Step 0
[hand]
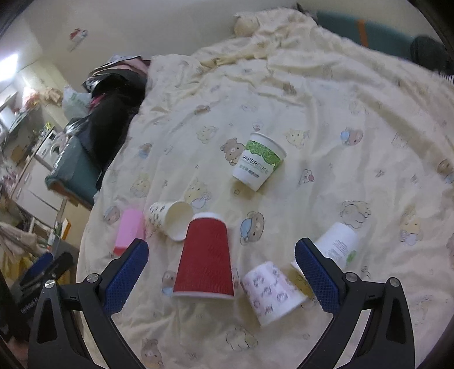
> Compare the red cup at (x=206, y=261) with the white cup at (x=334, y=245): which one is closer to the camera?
The white cup sits closer.
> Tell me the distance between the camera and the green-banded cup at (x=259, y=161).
274 millimetres.
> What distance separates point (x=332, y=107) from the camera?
342 millimetres from the camera.
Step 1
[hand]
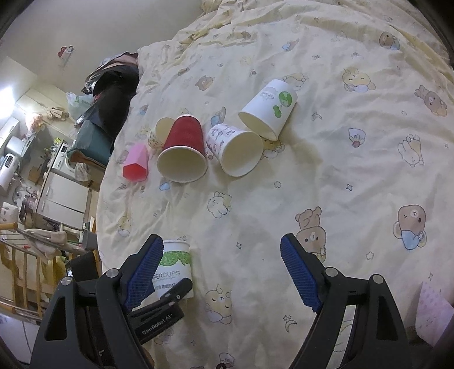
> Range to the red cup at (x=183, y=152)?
Approximately 276 millimetres.
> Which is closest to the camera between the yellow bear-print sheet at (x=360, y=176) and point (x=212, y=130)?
The yellow bear-print sheet at (x=360, y=176), by the look of it.
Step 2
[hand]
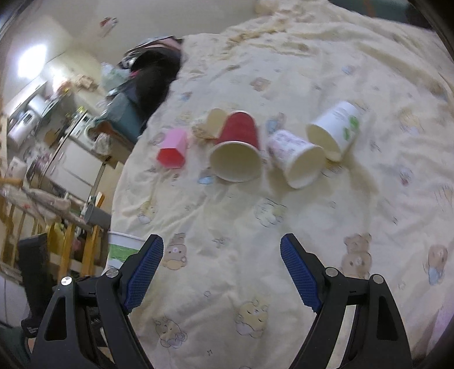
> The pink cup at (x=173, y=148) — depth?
Looks like 371 millimetres.
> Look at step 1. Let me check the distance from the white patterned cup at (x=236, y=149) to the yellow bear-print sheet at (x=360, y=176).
Best guess: 166 millimetres.
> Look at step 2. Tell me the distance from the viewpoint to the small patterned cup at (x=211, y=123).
The depth is 354 millimetres.
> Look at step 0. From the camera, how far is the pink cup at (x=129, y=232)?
It's 298 millimetres away.
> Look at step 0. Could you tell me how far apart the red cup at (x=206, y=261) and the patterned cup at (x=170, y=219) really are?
approx 101 millimetres
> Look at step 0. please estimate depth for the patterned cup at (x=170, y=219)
276 millimetres or so.
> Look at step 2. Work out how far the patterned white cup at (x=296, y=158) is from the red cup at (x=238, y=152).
Best guess: 93 millimetres.
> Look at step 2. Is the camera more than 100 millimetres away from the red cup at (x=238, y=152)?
Yes
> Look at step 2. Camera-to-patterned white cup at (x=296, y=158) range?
209 millimetres, roughly.
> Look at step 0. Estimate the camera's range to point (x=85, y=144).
Looks like 455 millimetres.
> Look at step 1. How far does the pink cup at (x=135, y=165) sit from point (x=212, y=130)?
About 225 millimetres, straight-line.
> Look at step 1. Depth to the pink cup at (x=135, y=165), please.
About 384 millimetres.
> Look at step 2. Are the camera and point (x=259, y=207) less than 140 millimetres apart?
No
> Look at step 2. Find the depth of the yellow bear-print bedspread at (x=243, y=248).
244 millimetres or so.
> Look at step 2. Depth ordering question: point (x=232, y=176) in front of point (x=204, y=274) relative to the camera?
No
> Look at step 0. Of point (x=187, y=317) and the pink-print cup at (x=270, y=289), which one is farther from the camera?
Point (x=187, y=317).
